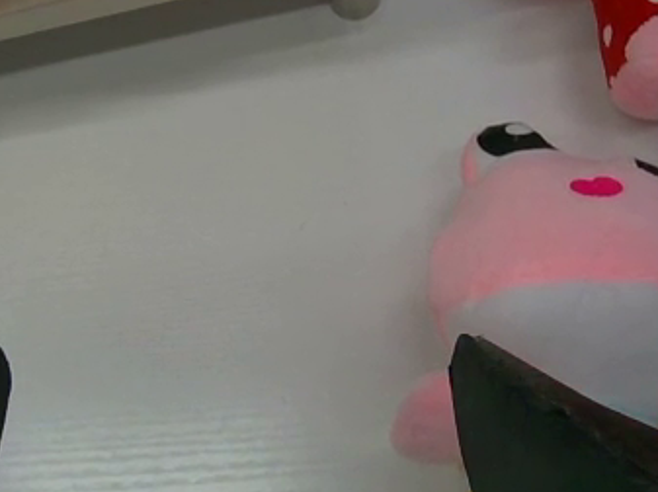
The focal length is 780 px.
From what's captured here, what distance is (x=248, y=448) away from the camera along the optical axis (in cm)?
31.7

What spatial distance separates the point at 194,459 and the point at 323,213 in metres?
0.122

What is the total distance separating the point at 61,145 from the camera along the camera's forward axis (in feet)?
1.281

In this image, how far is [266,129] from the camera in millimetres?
375

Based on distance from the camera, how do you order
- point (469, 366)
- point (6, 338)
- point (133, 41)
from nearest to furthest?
point (469, 366)
point (6, 338)
point (133, 41)

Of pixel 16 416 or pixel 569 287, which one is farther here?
pixel 16 416

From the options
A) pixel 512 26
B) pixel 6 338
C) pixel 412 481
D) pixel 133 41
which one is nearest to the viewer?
pixel 412 481

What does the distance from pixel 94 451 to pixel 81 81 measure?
0.198 meters

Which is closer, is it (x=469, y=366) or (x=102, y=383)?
(x=469, y=366)

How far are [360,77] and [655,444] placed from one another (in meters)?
0.304

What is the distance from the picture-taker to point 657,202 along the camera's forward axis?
9.80 inches

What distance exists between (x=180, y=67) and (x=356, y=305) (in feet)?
0.529

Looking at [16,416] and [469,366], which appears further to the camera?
[16,416]

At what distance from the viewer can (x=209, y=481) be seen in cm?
31.4

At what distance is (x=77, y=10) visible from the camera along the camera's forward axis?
346 millimetres

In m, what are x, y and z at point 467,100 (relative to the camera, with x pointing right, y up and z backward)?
(0.063, 0.067, -0.365)

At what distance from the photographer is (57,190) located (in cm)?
38.0

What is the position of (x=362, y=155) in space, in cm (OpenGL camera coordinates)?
(1.5, 4.2, -36.2)

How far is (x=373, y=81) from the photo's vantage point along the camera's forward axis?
14.86 inches

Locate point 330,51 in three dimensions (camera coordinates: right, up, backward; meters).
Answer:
(0.000, 0.096, -0.387)

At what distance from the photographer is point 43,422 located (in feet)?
1.093

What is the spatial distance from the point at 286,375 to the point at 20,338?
0.425 feet

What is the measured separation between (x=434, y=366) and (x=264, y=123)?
143 mm
